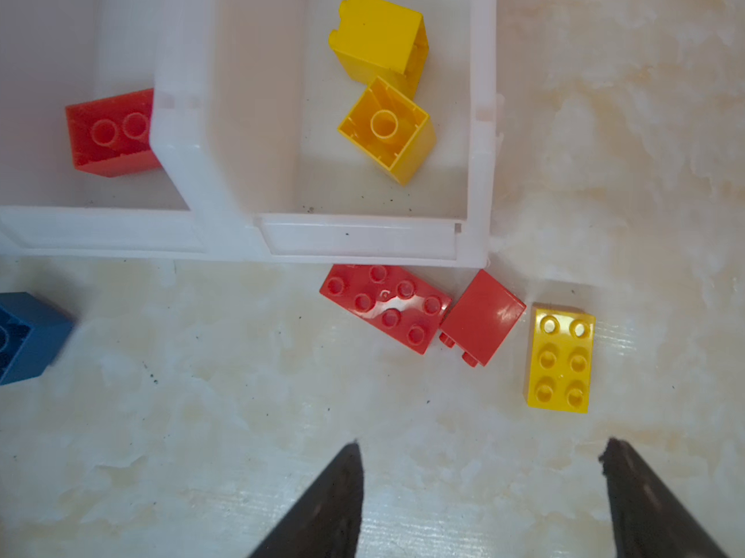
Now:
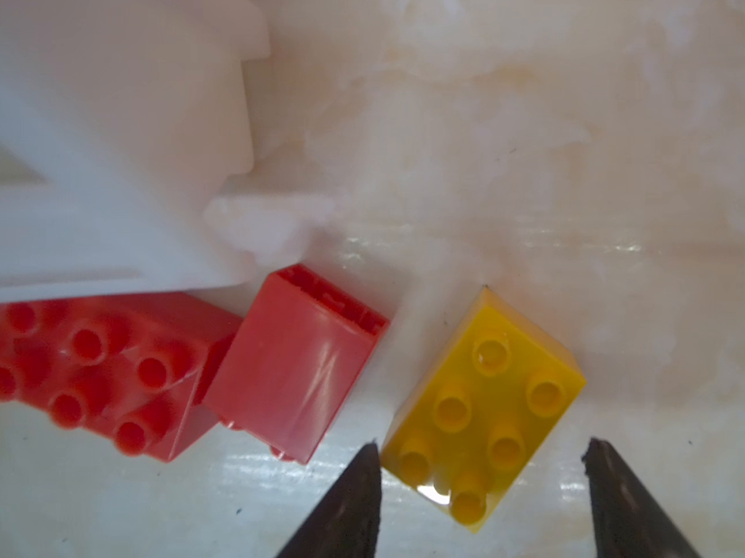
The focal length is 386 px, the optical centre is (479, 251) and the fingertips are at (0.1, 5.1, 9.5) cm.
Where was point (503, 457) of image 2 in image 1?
[575, 380]
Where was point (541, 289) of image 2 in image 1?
[599, 295]
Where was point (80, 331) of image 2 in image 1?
[402, 284]
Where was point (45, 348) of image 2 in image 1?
[383, 290]
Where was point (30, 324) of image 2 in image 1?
[380, 278]
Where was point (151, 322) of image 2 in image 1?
[427, 286]
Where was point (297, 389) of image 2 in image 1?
[486, 328]
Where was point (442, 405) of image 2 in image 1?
[545, 346]
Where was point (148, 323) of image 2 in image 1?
[427, 286]
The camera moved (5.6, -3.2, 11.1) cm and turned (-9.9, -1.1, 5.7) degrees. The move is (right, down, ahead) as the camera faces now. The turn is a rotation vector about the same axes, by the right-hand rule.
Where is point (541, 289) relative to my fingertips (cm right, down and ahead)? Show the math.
In image 1: (599, 295)
Lens distortion: small
Corrected for the turn = (599, 295) rotated by (9.9, 1.1, -5.7) degrees = (607, 216)
Disparity in y = 216 - 289 = -73 px
Pixels from centre = 216 - 251 = -35 px
Depth = (focal length * move down - pixels from centre * move ahead) / disparity = (386 * (-3.2) - (-35) * 11.1) / (-73) = (-1235.2 - (-388.5)) / (-73) = -846.7 / (-73) = 11.6 cm
Right of the camera = (x - centre x) * depth / focal length = (541 - 479) * 11.6 / 386 = 1.9 cm
Down from the camera = (y - centre y) * depth / focal length = (289 - 251) * 11.6 / 386 = 1.1 cm
Offset = (right, down, depth) - fingertips = (1.9, 1.1, 11.6) - (0.1, 5.1, 9.5) = (1.8, -4.0, 2.1) cm
Is that point where the fingertips would close? no
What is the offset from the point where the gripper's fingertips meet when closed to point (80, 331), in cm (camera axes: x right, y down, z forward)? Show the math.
In image 1: (402, 284)
Lens distortion: small
Corrected for the turn = (402, 284) rotated by (9.9, 1.1, -5.7) degrees = (410, 224)
Disparity in x = 410 - 80 = 330 px
Pixels from centre = 410 - 479 = -69 px
Depth = (focal length * move right - pixels from centre * move ahead) / disparity = (386 * 5.6 - (-69) * 11.1) / 330 = (2161.6 - (-765.9)) / 330 = 2927.5 / 330 = 8.9 cm
Right of the camera = (x - centre x) * depth / focal length = (80 - 479) * 8.9 / 386 = -9.2 cm
Down from the camera = (y - centre y) * depth / focal length = (331 - 251) * 8.9 / 386 = 1.8 cm
Offset = (right, down, depth) - fingertips = (-9.2, 1.8, 8.9) - (0.1, 5.1, 9.5) = (-9.3, -3.3, -0.6) cm
Is that point where the fingertips would close? no
